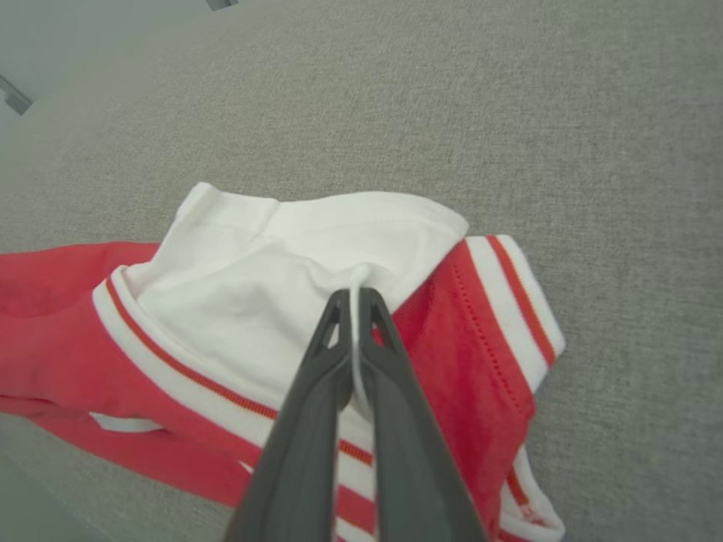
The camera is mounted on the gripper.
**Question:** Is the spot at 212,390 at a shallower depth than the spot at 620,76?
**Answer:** yes

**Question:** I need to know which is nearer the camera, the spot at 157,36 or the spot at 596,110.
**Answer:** the spot at 596,110

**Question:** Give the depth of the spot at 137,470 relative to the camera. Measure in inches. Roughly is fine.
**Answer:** around 6 inches

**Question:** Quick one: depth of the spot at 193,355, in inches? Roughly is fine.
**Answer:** around 5 inches

